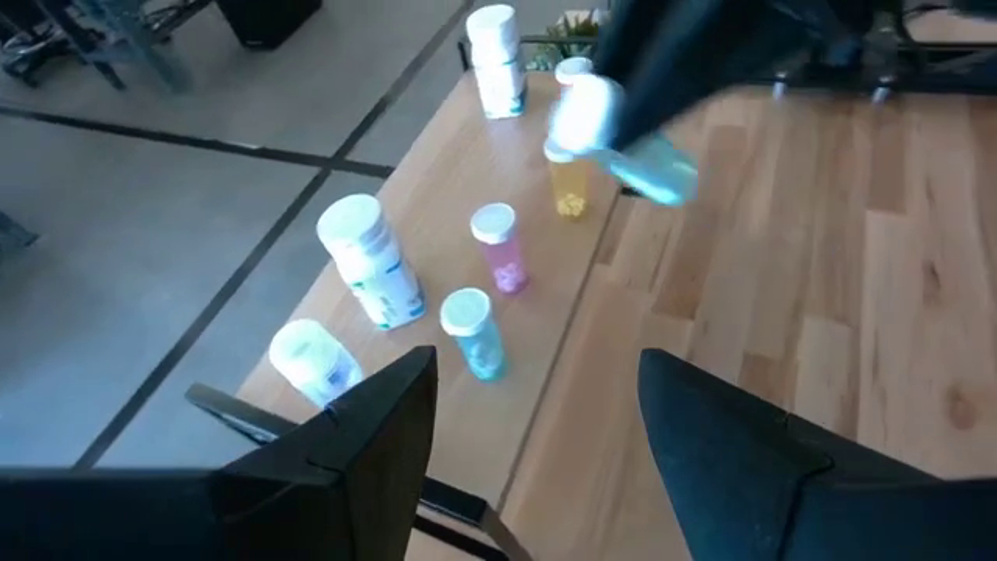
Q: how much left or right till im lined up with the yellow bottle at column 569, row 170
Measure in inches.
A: 1.3 inches right
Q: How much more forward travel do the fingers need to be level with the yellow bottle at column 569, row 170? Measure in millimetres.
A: 247 millimetres
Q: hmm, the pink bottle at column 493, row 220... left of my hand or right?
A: Left
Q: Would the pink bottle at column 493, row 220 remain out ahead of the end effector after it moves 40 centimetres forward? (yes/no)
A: No
